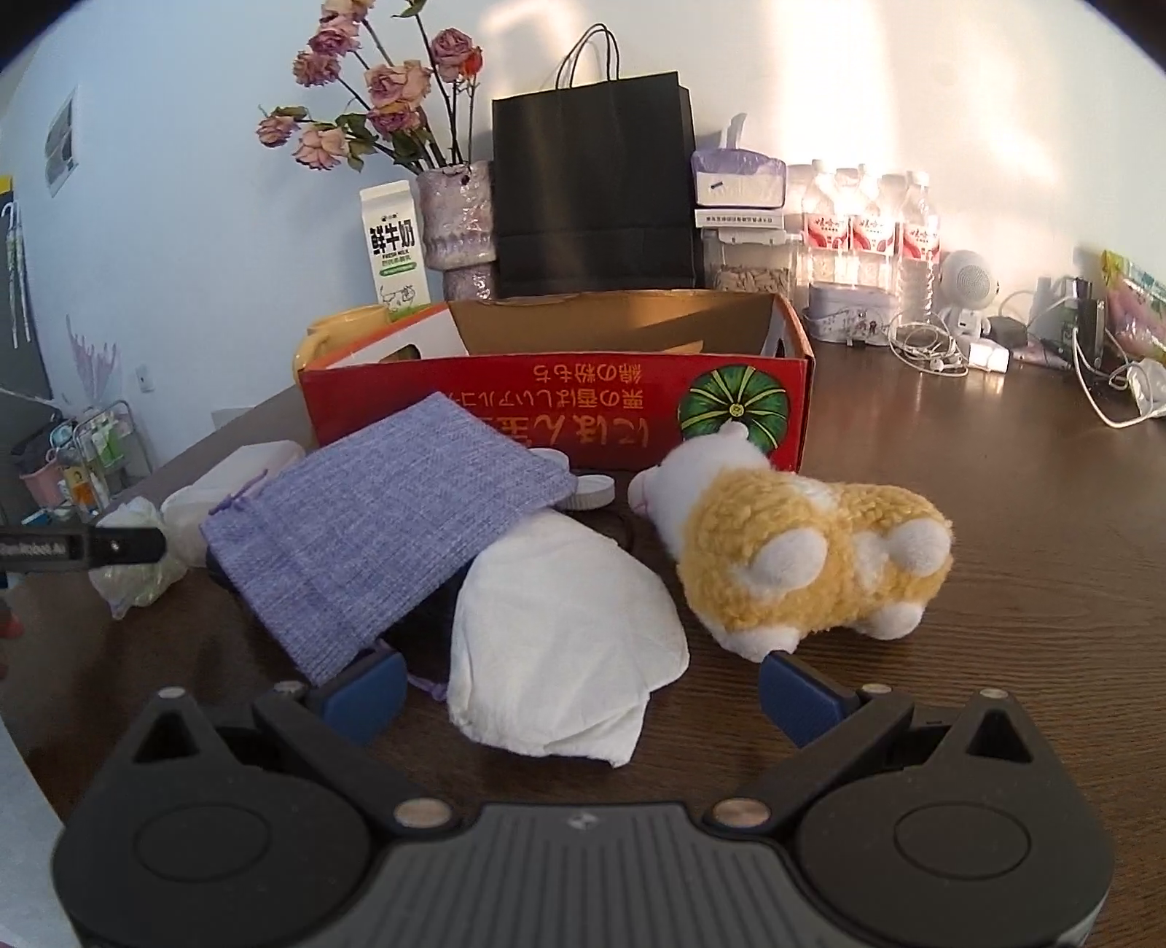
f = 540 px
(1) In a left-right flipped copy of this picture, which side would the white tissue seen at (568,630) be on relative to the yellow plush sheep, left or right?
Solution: right
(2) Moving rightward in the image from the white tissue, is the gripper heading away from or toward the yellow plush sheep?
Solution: toward
